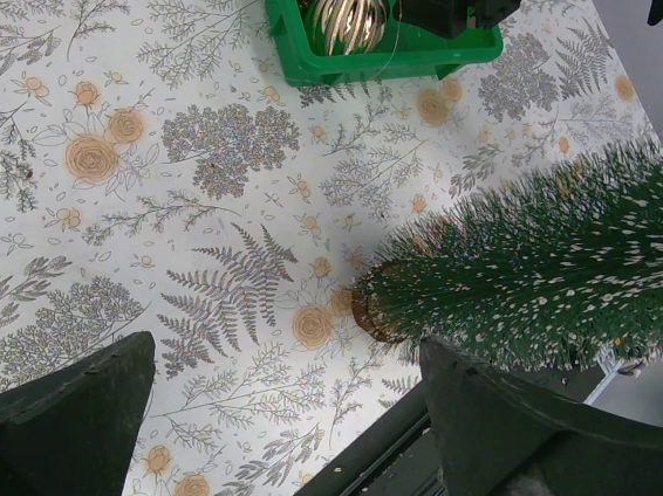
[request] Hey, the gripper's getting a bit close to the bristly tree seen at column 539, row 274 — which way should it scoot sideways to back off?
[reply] left
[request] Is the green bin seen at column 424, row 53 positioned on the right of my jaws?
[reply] yes
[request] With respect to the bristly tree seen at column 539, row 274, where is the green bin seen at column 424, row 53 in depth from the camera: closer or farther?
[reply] farther
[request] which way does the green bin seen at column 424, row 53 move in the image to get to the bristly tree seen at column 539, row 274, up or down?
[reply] down
